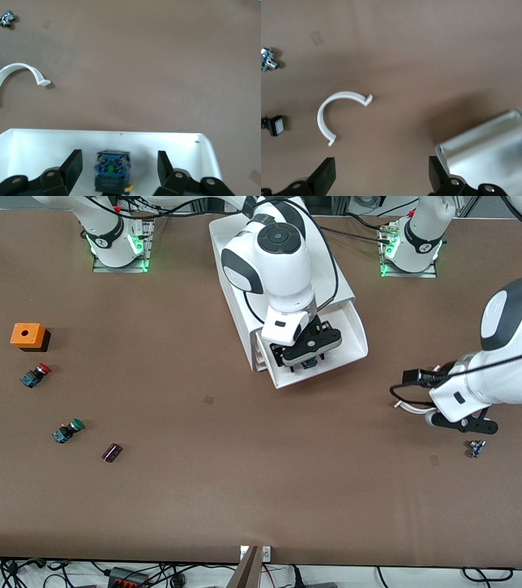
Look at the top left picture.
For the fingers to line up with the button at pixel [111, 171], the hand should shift 1 centimeter left.
